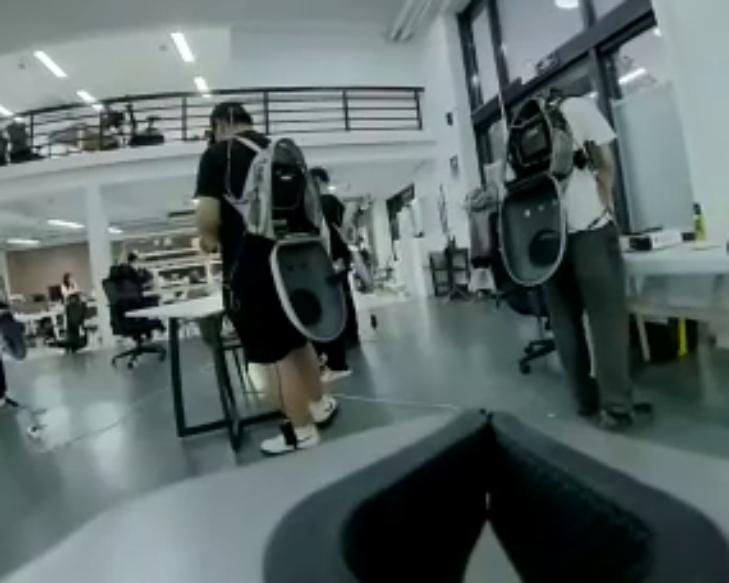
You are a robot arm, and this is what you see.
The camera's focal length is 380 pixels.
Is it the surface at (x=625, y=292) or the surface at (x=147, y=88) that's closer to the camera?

The surface at (x=625, y=292).

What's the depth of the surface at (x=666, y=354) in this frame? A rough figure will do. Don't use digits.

Seven feet.

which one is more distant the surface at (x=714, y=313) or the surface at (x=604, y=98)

The surface at (x=604, y=98).

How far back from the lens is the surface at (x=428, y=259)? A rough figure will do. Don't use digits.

Twenty-one feet.

